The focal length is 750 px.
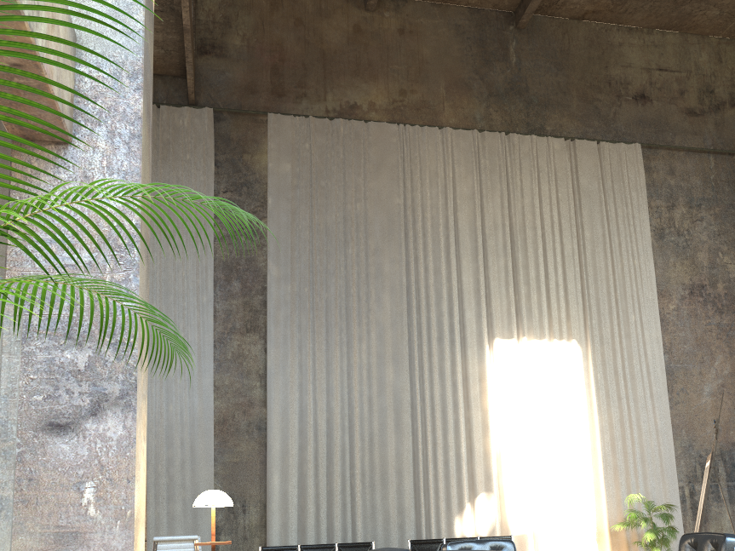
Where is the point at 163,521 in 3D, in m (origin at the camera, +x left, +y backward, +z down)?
(3.31, -11.79, 3.96)

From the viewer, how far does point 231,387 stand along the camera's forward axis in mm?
12878

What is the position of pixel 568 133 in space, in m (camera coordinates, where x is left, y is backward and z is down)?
(-4.15, -15.94, -2.89)

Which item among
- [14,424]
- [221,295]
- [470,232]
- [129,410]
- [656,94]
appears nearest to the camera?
[129,410]

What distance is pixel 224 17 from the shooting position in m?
15.2

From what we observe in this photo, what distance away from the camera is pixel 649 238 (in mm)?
15337

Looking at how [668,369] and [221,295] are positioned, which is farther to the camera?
[668,369]

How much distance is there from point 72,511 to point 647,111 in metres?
15.4

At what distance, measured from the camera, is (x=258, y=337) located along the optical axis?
43.5ft

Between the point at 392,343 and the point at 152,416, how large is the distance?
433 centimetres

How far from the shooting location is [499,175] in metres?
15.1

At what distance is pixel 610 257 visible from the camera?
1499 centimetres

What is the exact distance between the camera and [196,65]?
48.5 ft

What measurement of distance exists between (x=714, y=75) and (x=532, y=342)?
7908 mm

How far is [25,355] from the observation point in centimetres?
421

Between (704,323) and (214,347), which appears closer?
(214,347)

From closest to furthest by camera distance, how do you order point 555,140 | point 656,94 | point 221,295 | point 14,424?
1. point 221,295
2. point 555,140
3. point 656,94
4. point 14,424

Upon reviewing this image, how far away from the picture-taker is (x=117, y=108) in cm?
481

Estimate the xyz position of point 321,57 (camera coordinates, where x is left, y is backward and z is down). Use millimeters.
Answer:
(875, -15370, -4154)

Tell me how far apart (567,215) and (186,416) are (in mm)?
8288

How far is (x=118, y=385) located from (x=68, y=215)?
347cm

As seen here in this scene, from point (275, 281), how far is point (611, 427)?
684 cm
